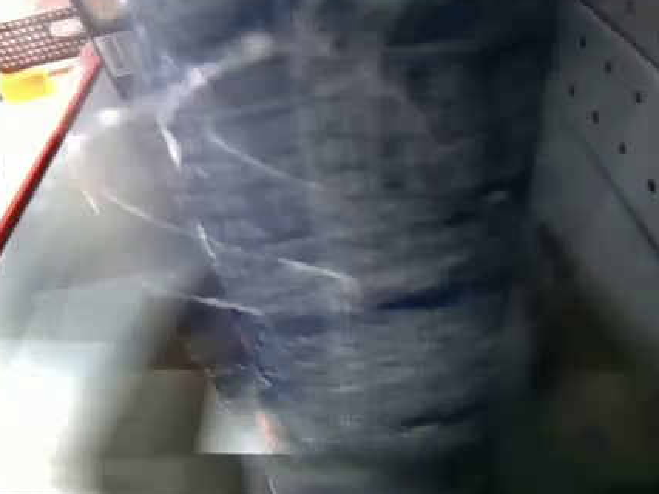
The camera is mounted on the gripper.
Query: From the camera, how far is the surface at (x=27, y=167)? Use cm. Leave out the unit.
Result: 30.1
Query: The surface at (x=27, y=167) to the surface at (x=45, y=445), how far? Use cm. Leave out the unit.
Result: 18.2
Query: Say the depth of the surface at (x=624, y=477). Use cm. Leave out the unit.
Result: 16.3
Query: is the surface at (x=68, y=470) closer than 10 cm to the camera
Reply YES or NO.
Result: NO
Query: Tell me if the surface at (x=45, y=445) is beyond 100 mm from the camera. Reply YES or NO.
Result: YES
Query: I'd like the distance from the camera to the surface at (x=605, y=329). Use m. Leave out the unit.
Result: 0.200
